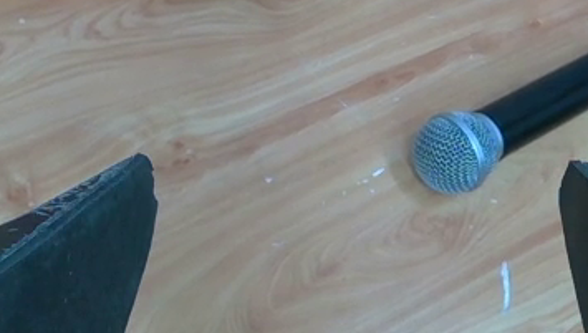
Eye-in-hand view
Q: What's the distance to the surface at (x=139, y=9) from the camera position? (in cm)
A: around 47.2 cm
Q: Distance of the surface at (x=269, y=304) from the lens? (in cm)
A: around 42.1 cm
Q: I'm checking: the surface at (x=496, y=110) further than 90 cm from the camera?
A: nope
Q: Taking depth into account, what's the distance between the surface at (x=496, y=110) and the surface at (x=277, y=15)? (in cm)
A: around 16.0 cm
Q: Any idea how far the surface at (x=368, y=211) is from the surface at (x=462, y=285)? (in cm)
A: around 7.3 cm
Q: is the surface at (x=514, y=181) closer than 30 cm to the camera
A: nope
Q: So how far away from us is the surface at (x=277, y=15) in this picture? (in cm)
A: around 48.5 cm
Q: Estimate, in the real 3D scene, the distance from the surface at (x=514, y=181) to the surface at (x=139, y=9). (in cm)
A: around 27.2 cm
